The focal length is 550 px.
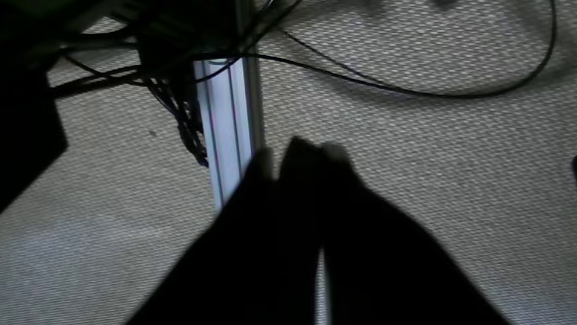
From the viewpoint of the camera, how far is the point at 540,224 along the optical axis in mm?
686

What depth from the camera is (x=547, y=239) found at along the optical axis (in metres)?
0.695

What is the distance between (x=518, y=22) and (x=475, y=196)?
0.220 meters

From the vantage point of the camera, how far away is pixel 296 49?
0.635 m

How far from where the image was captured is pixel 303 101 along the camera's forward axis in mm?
666

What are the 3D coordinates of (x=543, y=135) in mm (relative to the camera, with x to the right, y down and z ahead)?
(299, -32, 631)

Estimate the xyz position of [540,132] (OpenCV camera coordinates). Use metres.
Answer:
(0.294, -0.035, 0.629)

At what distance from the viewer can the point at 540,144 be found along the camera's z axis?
0.637 m

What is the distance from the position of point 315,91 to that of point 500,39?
0.213m

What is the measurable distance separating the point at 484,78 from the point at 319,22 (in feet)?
0.640

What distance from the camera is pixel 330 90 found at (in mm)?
652

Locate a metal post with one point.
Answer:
(229,116)

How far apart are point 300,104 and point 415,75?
0.140 meters

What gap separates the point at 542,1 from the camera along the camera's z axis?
561 millimetres

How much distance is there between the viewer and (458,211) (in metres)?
0.701
